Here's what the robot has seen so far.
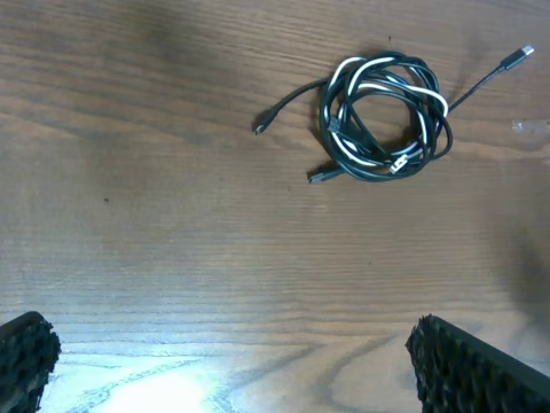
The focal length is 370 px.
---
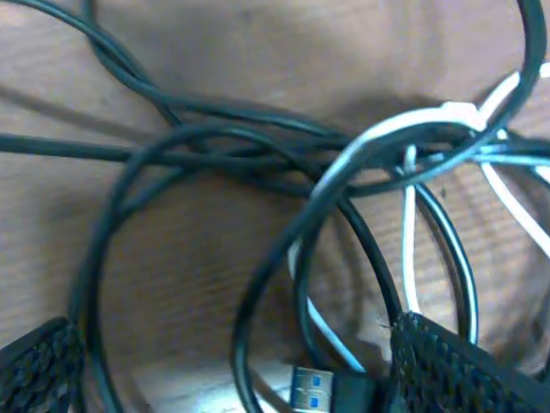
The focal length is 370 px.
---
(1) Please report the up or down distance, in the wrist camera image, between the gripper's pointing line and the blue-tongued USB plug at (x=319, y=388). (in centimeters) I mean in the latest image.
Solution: down by 3.1
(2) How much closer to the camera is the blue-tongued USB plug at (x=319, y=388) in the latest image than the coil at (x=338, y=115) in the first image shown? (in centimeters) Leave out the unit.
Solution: 22.1
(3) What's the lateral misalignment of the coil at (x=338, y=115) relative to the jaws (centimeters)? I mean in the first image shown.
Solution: right by 9.4
